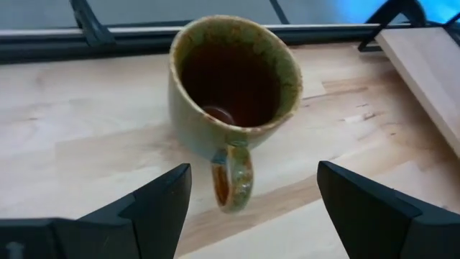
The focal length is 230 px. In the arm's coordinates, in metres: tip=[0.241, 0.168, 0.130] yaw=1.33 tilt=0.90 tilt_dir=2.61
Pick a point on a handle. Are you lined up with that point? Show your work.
Handle: pixel (232, 164)
Going straight down, the gripper lands at: (223, 195)
Error right in the image ~ 0.002 m
Error up in the image ~ 0.018 m
Image right, in the arm's axes = (cos(yaw), sin(yaw)) = (cos(1.33), sin(1.33)) = (0.238, 0.971)
Image up, in the arm's axes = (-sin(yaw), cos(yaw)) = (-0.971, 0.238)
Move = error right * image right + error up * image up = 0.002 * (0.238, 0.971) + 0.018 * (-0.971, 0.238) = (-0.017, 0.006) m
Goal = tip + move = (0.241, 0.168) + (-0.017, 0.006) = (0.224, 0.174) m
Distance to move = sqrt((-0.017)**2 + 0.006**2) = 0.018 m
Lined up (within 0.02 m)? 0.018 < 0.02, so yes
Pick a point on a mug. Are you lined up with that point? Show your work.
Mug: pixel (235, 89)
Going straight down, the gripper lands at: (223, 195)
Error right in the image ~ 0.021 m
Error up in the image ~ 0.117 m
Image right, in the arm's axes = (cos(yaw), sin(yaw)) = (cos(1.33), sin(1.33)) = (0.238, 0.971)
Image up, in the arm's axes = (-sin(yaw), cos(yaw)) = (-0.971, 0.238)
Move = error right * image right + error up * image up = 0.021 * (0.238, 0.971) + 0.117 * (-0.971, 0.238) = (-0.109, 0.048) m
Goal = tip + move = (0.241, 0.168) + (-0.109, 0.048) = (0.132, 0.216) m
Distance to move = sqrt((-0.109)**2 + 0.048**2) = 0.119 m
Lined up (within 0.02 m)? 0.119 >= 0.02, so no
